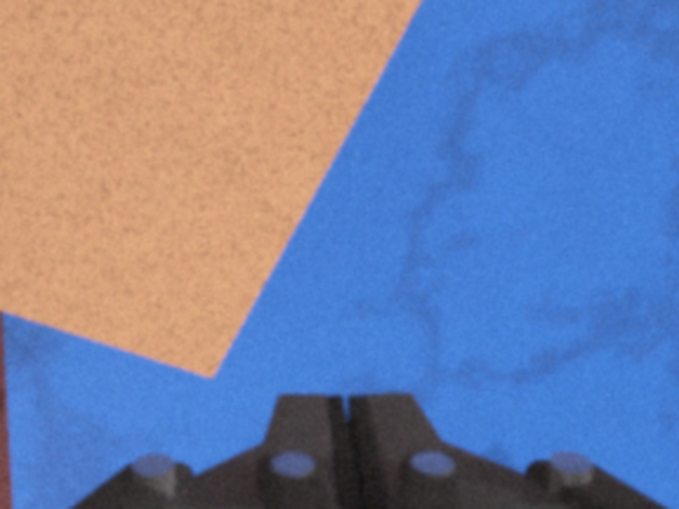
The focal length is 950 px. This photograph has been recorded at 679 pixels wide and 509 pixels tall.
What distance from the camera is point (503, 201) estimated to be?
1.591ft

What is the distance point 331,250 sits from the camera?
0.47m

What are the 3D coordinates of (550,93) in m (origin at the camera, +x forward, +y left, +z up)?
(0.465, -0.101, 0.078)

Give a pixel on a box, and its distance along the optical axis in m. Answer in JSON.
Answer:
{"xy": [126, 88], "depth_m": 0.318}

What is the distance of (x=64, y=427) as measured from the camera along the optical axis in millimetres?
476

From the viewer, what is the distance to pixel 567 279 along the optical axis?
0.52 meters

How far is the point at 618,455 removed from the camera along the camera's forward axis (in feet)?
1.93

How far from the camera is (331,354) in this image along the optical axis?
0.50 metres

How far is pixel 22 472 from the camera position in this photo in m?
0.48

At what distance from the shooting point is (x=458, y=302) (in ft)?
1.66
